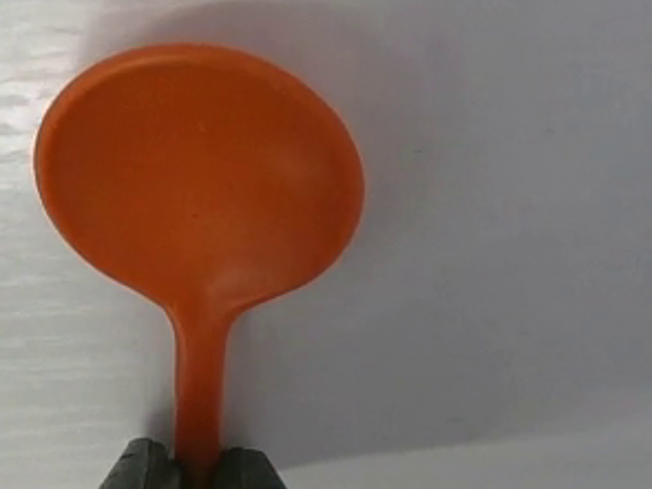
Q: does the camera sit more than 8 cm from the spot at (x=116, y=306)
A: yes
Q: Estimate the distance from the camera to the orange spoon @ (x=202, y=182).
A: approx. 10.7 cm
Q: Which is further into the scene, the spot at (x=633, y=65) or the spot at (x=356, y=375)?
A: the spot at (x=356, y=375)
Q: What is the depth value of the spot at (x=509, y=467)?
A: approx. 15.1 cm
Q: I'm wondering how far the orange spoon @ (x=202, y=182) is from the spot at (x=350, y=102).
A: approx. 2.2 cm
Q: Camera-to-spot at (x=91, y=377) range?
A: approx. 13.7 cm
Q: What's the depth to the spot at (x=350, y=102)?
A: approx. 11.5 cm
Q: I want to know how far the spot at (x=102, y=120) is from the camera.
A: approx. 10.2 cm
